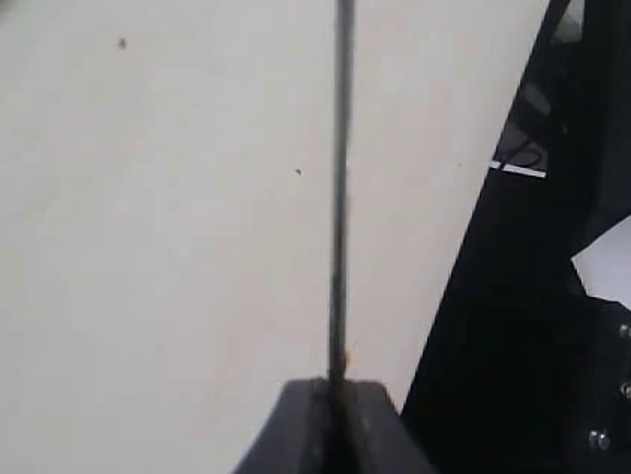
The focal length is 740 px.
Say the depth of the spot at pixel (27, 386). Answer in cm. Return JSON. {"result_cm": 23}
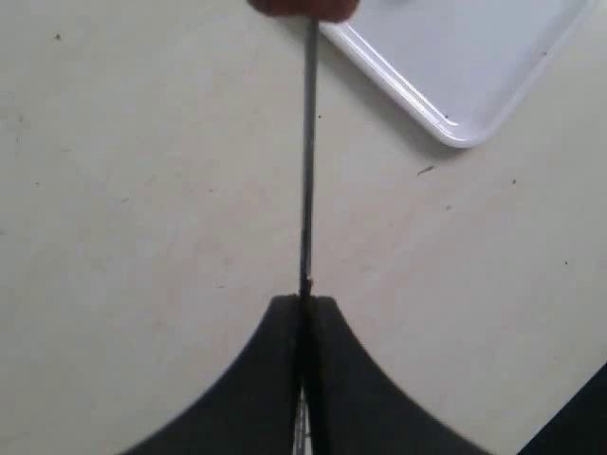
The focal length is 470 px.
Say the depth of the spot at pixel (216, 87). Answer in cm. Return JSON. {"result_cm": 30}
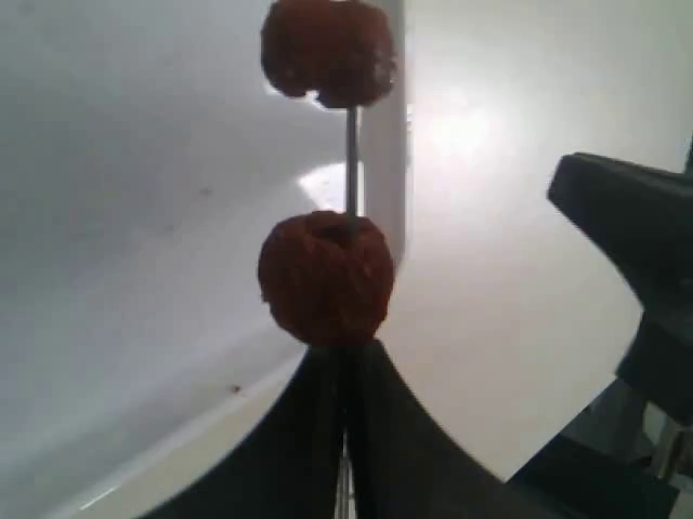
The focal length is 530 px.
Say the depth of the spot at pixel (671, 165). Answer in cm. Return JSON. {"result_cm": 53}
